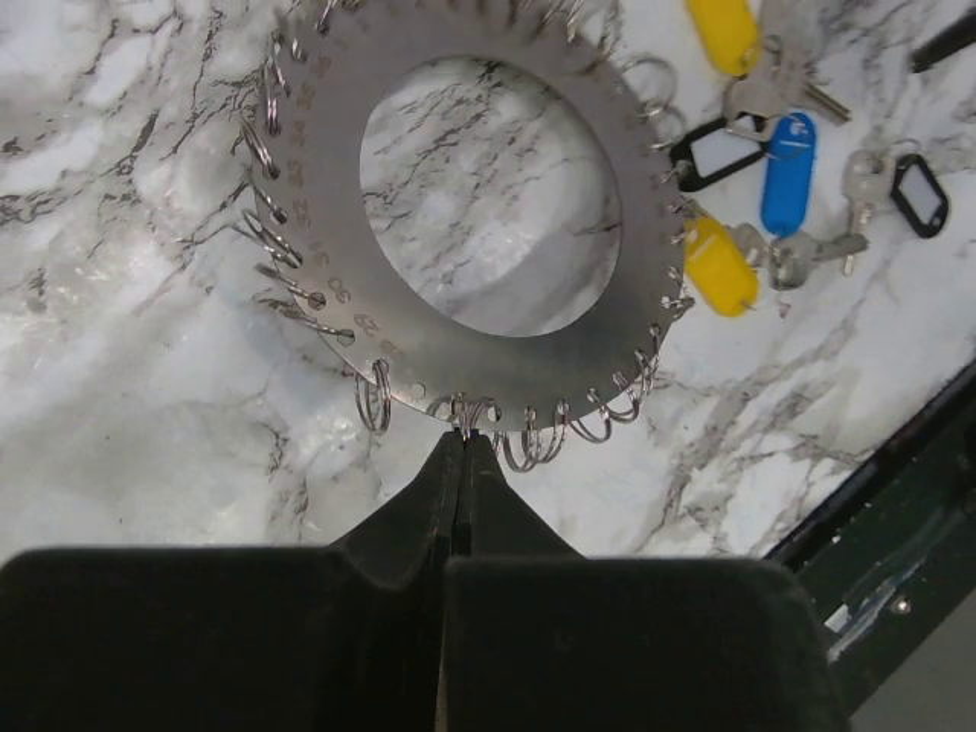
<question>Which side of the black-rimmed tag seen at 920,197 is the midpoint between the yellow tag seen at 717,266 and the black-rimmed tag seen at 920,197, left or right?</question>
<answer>Left</answer>
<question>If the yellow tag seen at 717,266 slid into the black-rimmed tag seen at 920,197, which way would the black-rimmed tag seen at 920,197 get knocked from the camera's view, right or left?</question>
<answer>Right</answer>
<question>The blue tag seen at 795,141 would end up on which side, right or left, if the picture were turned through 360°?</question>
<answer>Right</answer>
